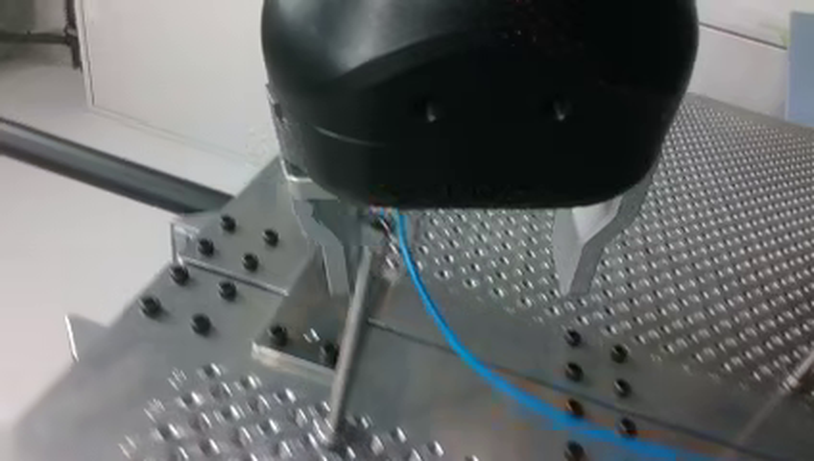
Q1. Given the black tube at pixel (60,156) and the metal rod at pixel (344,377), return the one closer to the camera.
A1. The metal rod.

